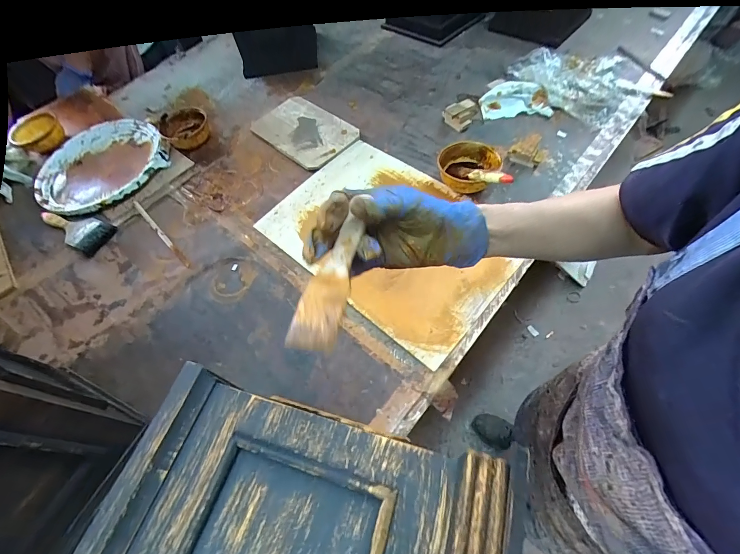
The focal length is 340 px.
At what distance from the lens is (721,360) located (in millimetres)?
186

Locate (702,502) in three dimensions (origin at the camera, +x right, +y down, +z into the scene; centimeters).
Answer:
(18.7, 12.7, 19.2)

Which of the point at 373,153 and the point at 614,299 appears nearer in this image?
the point at 373,153

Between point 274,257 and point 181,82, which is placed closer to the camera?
point 274,257

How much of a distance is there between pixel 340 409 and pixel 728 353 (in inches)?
16.29

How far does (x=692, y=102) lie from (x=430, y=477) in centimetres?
204.5

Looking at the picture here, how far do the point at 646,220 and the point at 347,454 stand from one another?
0.325 m

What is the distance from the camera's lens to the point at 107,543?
25.2 cm

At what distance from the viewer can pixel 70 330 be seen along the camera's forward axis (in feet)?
1.913

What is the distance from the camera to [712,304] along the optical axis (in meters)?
0.192

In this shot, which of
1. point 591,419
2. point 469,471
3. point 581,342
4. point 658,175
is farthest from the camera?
point 581,342

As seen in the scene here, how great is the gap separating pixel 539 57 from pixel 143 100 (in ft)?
3.348

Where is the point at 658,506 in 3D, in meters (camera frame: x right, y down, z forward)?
(0.194, 0.155, 0.230)

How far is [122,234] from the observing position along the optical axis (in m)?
0.694

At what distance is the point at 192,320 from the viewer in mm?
570

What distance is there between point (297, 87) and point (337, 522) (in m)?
0.901

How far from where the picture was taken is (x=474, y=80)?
78.5cm

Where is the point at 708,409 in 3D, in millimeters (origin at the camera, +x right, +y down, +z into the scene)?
(188, 74, 190)

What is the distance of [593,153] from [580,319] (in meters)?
0.761

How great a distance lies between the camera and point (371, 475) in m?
0.262

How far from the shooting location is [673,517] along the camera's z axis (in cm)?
21.3

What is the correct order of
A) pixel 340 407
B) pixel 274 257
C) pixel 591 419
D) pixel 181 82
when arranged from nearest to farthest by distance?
1. pixel 591 419
2. pixel 340 407
3. pixel 274 257
4. pixel 181 82

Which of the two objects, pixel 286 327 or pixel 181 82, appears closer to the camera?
pixel 286 327
